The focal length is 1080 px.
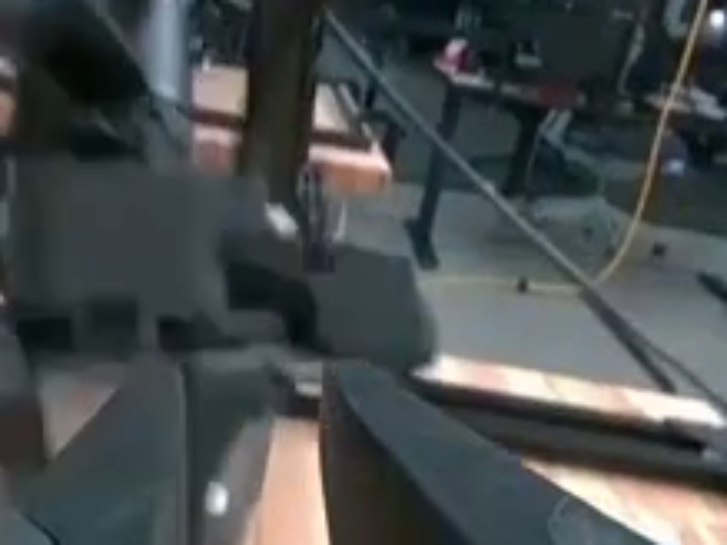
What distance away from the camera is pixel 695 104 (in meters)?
4.322

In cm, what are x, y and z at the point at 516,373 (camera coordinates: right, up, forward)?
(11.9, -8.2, 92.3)

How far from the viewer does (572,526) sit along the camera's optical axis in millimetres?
75

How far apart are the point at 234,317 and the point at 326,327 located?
26mm

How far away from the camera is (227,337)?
30.5 cm

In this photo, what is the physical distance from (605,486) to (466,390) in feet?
0.422

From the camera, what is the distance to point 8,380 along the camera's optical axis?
0.280 m

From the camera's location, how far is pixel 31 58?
27.1cm

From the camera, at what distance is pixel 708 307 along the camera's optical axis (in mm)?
4598

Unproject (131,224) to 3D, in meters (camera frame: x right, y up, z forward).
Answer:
(-0.064, 0.013, 0.289)

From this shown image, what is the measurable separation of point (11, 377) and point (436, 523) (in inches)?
8.98

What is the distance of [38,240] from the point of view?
0.289 metres

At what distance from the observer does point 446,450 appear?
0.087 metres

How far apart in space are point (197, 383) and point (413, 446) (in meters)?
0.213

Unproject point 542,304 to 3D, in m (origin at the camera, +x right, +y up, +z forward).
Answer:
(0.613, -0.108, 4.046)

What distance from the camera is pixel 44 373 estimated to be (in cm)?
28.9
